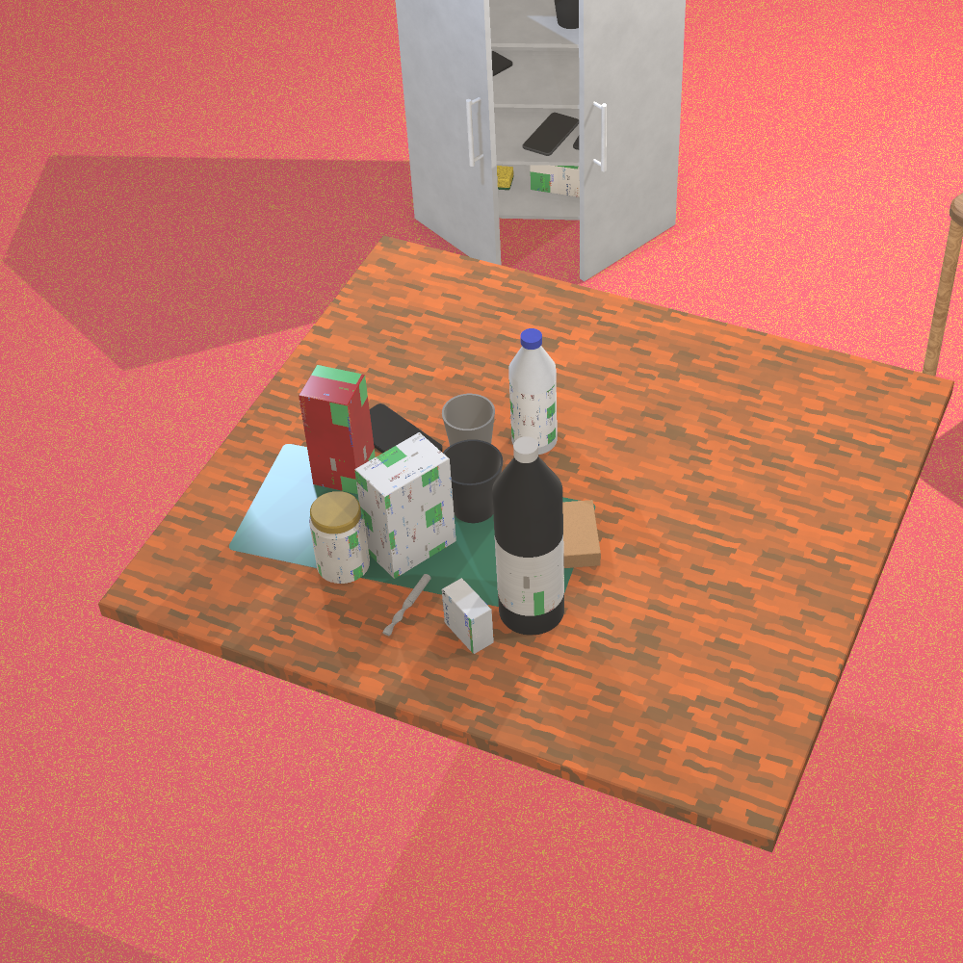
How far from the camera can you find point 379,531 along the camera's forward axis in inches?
92.27

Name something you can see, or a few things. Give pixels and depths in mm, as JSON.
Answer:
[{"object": "bottle", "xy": [529, 542], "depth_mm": 2179}, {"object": "jar", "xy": [339, 537], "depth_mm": 2315}]

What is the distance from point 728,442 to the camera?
2.543 meters

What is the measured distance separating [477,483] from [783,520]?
0.432 meters

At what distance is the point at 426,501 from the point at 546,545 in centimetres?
21.8

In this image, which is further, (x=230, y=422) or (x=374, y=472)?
(x=230, y=422)

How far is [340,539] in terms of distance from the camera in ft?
7.600

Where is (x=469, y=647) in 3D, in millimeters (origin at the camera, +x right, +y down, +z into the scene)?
(-16, 218, 2294)

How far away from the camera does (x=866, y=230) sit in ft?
13.209

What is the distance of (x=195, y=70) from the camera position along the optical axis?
4.612m

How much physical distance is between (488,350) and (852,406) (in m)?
0.559

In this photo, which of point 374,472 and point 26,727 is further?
point 26,727

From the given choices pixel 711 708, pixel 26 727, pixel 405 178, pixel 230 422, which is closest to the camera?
pixel 711 708

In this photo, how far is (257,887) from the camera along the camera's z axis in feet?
9.512

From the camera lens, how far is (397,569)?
2380mm

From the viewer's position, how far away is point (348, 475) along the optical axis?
2.479 m

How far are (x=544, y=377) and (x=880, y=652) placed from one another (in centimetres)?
107.8

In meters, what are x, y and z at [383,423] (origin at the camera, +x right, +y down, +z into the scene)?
(-0.145, -0.086, 2.590)
